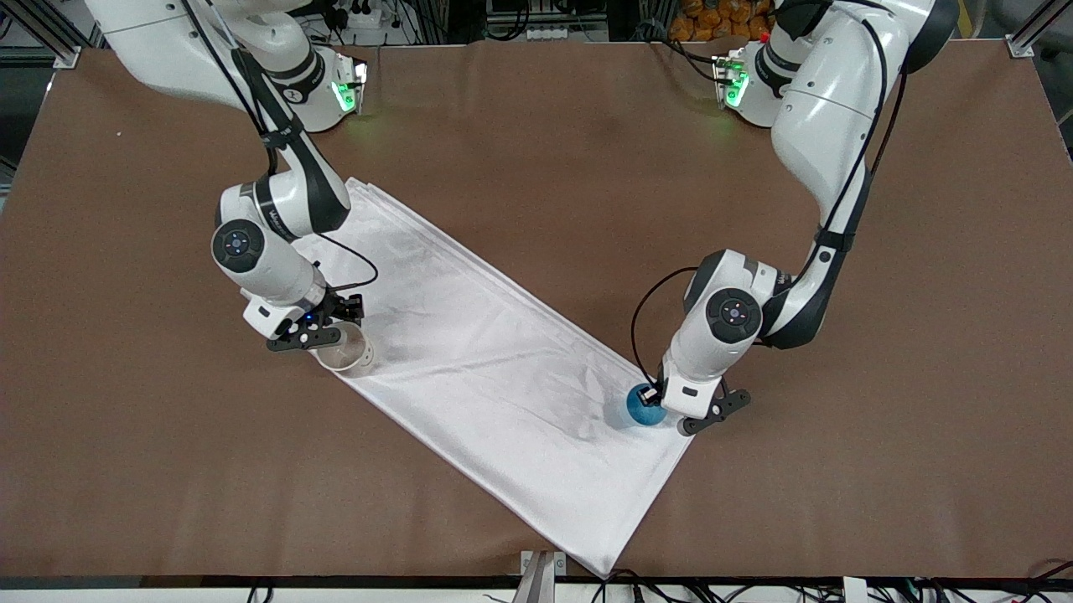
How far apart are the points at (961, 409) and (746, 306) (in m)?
0.680
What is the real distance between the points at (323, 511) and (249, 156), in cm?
79.9
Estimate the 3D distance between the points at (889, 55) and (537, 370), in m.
0.724
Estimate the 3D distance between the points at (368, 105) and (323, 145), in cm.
14.6
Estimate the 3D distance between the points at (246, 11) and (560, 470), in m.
1.020
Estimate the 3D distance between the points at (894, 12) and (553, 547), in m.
0.893
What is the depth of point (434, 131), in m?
1.273
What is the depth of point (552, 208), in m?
1.193
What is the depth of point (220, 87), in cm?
67.1
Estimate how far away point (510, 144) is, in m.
1.238
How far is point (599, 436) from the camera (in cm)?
102.4
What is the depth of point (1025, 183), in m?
1.203
